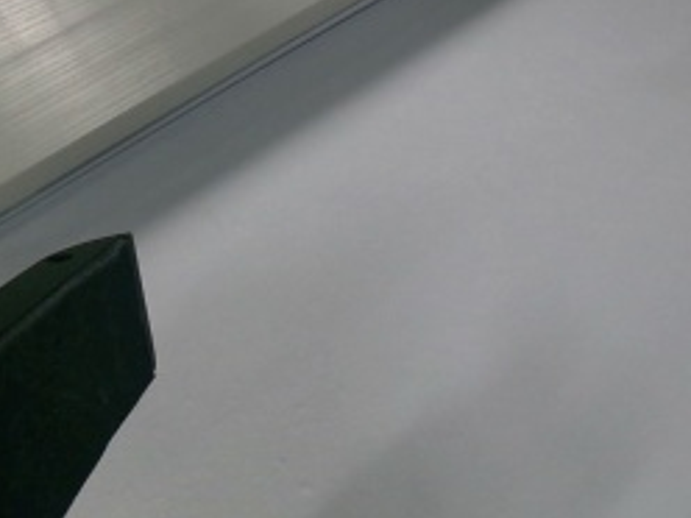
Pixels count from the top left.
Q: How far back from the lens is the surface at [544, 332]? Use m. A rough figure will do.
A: The camera sees the surface at [544, 332] at a depth of 0.17 m.
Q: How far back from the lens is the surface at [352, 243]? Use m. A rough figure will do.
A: The camera sees the surface at [352, 243] at a depth of 0.20 m.
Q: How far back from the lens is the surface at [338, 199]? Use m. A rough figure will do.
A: The camera sees the surface at [338, 199] at a depth of 0.21 m.
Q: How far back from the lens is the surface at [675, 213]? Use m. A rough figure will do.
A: The camera sees the surface at [675, 213] at a depth of 0.19 m.
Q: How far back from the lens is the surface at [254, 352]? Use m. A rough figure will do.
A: The camera sees the surface at [254, 352] at a depth of 0.18 m.
